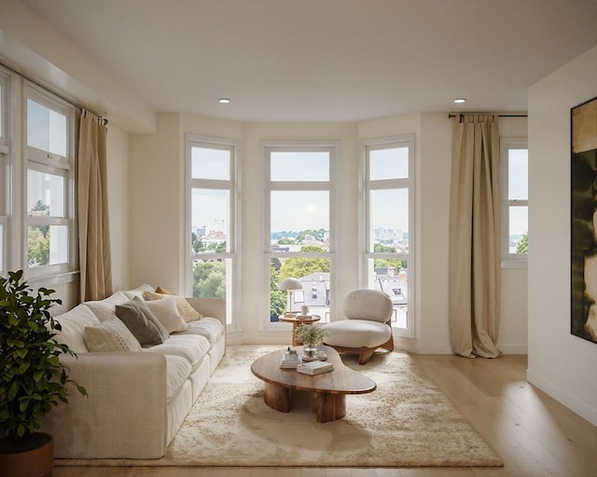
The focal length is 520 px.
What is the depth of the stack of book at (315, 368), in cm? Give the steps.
Edges: (296, 371), (332, 365)
Actual size ≈ 28.3 cm
Size in the image = √((332 − 296)² + (371 − 365)²) = 36 px
Depth = focal length × actual size / size in the image = 520 × 28.3 / 36 = 408.8 cm
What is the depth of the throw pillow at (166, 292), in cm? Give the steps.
Edges: (156, 287), (176, 295)
Actual size ≈ 22.6 cm
Size in the image = √((176 − 156)² + (295 − 287)²) = 22 px
Depth = focal length × actual size / size in the image = 520 × 22.6 / 22 = 534.2 cm
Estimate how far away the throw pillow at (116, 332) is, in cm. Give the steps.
Edges: (84, 343), (138, 342)
Actual size ≈ 36.4 cm
Size in the image = √((138 − 84)² + (343 − 342)²) = 54 px
Depth = focal length × actual size / size in the image = 520 × 36.4 / 54 = 350.5 cm
